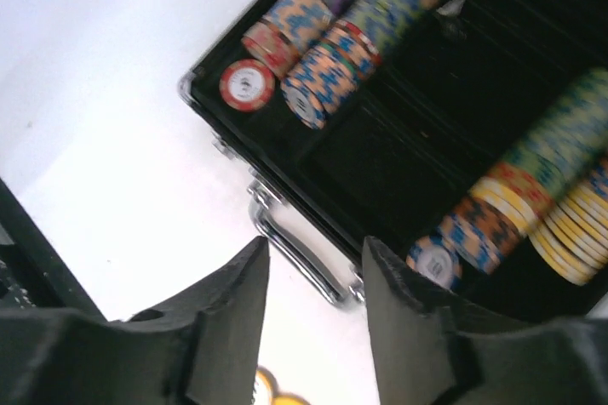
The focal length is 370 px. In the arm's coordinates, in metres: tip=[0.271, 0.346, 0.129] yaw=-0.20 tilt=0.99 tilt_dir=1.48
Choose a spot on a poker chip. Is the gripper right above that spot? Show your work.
Poker chip: pixel (248, 77)
Spot straight below the gripper: (338, 239)
Offset right in the image ≈ -0.069 m
Offset up in the image ≈ 0.118 m
Image right, in the arm's axes = (cos(yaw), sin(yaw)) = (cos(-0.20), sin(-0.20)) = (0.980, -0.199)
Image up, in the arm's axes = (-sin(yaw), cos(yaw)) = (0.199, 0.980)
Move = offset right * image right + offset up * image up = -0.069 * (0.980, -0.199) + 0.118 * (0.199, 0.980) = (-0.044, 0.129) m
New position = tip + move = (0.271, 0.346) + (-0.044, 0.129) = (0.227, 0.475) m
Length of the move = sqrt((-0.044)^2 + 0.129^2) = 0.136 m
Lined up (within 0.02 m)? 0.136 >= 0.02, so no
